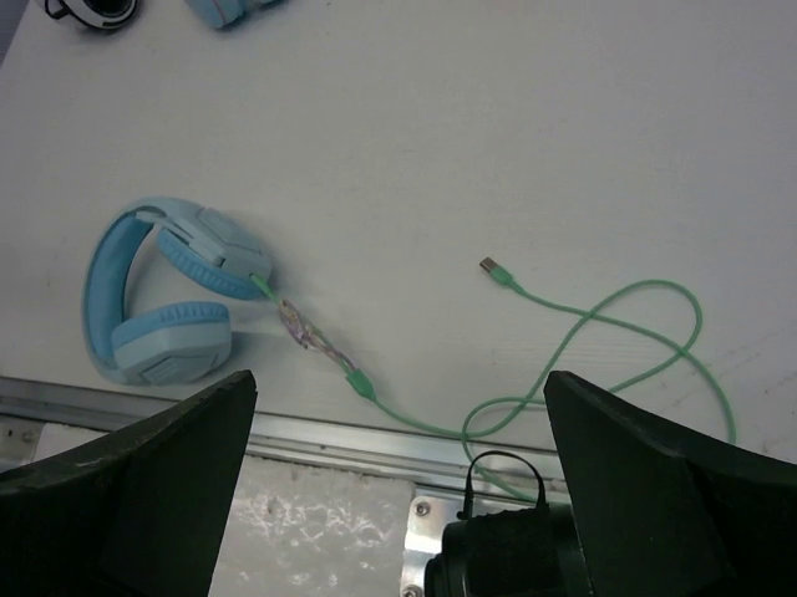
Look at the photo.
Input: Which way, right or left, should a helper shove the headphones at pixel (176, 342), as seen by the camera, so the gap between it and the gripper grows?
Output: left
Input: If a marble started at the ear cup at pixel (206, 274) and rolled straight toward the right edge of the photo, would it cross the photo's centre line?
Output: yes
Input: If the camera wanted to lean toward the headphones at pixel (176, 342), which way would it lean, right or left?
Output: left
